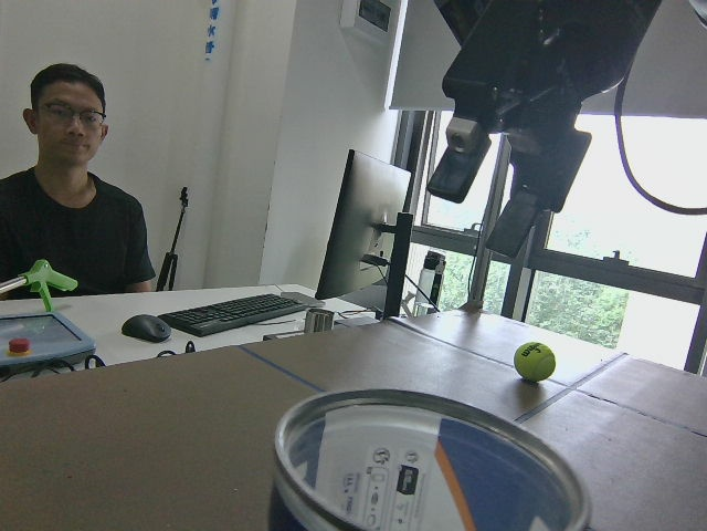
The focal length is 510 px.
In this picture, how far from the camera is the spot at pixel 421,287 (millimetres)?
1437
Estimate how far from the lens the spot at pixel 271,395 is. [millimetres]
649
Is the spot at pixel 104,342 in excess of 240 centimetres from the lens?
no
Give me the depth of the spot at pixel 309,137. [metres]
2.563
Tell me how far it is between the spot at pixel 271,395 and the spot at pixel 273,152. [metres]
1.929
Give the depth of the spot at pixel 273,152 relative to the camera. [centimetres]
242.2
